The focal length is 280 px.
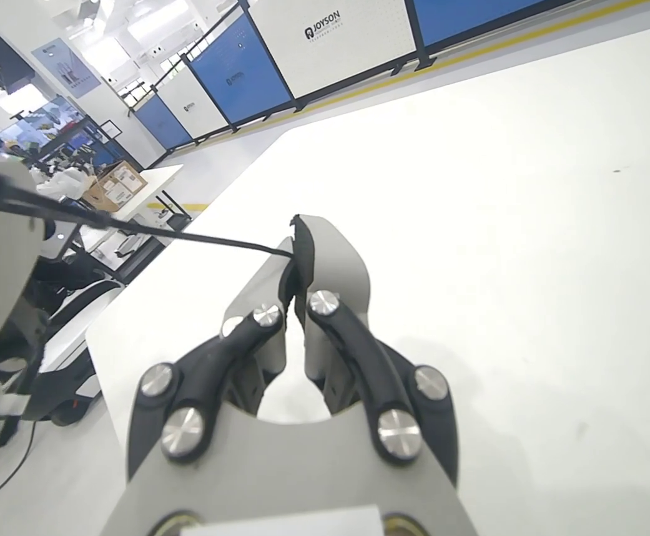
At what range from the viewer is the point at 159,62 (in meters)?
3.564

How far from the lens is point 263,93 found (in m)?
2.327

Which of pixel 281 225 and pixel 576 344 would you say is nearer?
pixel 576 344

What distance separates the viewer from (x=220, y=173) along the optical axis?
2355mm

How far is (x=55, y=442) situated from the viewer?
1248 mm

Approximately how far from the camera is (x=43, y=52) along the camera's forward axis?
2.256m

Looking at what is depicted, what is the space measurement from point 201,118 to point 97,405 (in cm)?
293.0

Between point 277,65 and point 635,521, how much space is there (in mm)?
2658

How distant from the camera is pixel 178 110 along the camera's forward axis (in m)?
3.021

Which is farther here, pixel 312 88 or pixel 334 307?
pixel 312 88

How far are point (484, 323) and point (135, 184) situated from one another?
1663 millimetres

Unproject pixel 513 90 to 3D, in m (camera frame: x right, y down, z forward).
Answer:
(0.216, -0.205, 0.304)

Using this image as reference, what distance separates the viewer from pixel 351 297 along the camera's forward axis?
9.8 centimetres

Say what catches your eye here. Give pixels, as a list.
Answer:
- thin black zip tie [189,235]

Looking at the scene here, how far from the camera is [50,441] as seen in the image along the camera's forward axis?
1271 millimetres

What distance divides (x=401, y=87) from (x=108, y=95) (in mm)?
3220

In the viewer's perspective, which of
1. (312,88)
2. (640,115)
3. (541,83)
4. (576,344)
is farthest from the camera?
(312,88)

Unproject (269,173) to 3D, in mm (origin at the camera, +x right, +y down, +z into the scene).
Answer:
(-101, -174, 483)
